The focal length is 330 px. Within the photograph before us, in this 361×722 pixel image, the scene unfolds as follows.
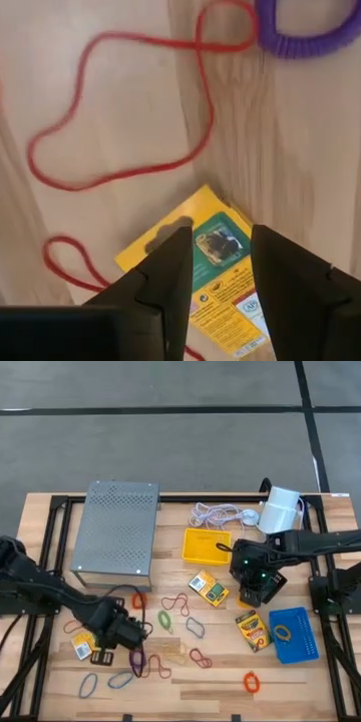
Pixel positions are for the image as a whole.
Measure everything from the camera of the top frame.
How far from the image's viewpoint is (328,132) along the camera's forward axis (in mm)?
166

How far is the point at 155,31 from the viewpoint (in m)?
0.15

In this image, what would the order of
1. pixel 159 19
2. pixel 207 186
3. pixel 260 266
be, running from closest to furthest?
pixel 260 266
pixel 159 19
pixel 207 186

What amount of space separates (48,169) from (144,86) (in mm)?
68

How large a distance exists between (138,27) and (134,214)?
0.318 feet

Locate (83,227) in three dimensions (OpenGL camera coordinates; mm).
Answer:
(-55, -27, -189)

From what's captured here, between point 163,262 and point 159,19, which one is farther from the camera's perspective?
point 159,19

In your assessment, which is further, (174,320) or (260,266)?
(260,266)

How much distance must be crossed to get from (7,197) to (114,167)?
0.06 m

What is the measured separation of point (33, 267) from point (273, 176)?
0.500 ft

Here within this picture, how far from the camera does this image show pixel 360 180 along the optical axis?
0.577ft

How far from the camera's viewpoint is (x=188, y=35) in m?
0.15

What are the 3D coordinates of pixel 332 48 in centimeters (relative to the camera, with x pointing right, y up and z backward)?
(7.1, 6.2, -14.8)

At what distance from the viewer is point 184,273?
0.257 feet

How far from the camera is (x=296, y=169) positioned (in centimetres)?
17.4

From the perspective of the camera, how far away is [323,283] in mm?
65

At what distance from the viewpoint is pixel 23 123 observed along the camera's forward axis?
166mm
